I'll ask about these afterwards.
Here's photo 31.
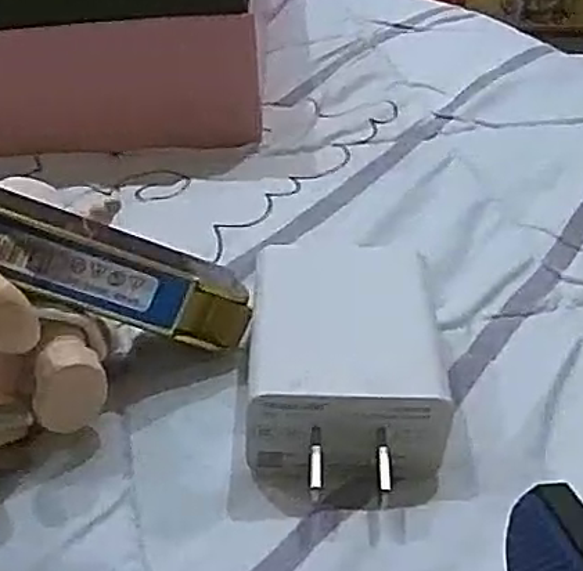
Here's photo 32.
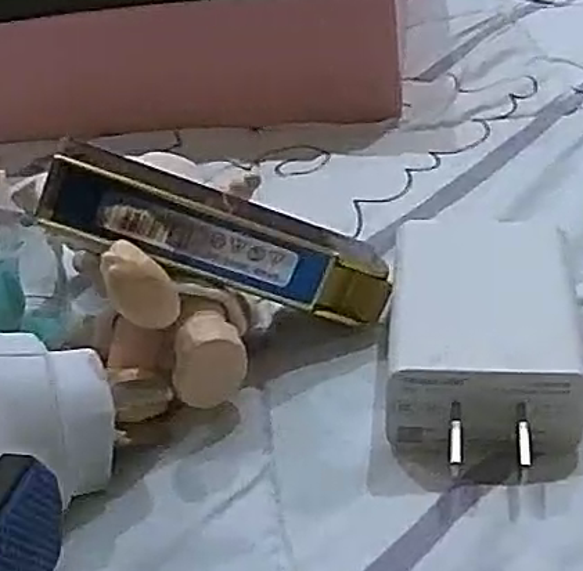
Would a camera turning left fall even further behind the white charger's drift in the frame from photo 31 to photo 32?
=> Yes
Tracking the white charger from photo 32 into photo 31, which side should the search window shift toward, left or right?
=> Left
